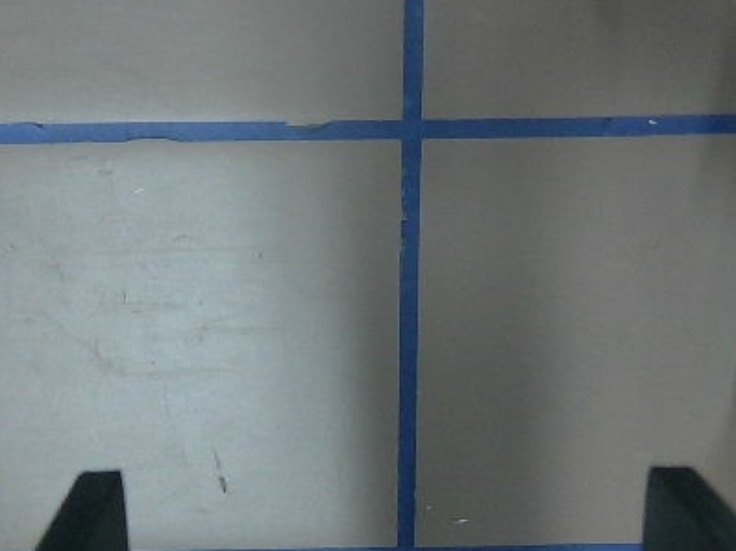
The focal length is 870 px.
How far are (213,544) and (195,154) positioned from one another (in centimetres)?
21.8

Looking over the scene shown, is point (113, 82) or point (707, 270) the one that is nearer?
point (113, 82)

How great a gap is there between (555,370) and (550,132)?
0.128 metres

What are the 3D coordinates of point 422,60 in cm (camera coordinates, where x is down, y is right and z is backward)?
(-10.8, 2.7, -43.5)

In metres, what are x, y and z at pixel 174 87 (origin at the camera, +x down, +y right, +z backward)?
(-0.094, -0.097, -0.431)

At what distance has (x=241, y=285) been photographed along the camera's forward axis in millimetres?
453

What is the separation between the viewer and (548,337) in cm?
46.9

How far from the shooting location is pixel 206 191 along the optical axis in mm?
442

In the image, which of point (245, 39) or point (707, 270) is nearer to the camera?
point (245, 39)

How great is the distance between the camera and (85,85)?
428 millimetres

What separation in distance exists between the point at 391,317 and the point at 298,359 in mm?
55

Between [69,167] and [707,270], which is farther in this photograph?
[707,270]

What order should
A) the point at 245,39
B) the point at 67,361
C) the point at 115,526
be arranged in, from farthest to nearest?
the point at 67,361
the point at 245,39
the point at 115,526

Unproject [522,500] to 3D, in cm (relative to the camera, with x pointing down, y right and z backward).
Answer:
(12.5, 8.6, -48.7)

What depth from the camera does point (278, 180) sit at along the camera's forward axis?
44.3cm

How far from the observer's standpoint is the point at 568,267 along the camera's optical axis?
1.514ft

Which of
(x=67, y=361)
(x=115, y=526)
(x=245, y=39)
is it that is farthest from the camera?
(x=67, y=361)

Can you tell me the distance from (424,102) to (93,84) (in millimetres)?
167

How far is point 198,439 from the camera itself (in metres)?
0.470

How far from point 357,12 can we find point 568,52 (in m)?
0.108

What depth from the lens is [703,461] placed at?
0.488 meters

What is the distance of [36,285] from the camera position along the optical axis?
0.447 metres

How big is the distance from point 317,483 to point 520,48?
10.03 inches
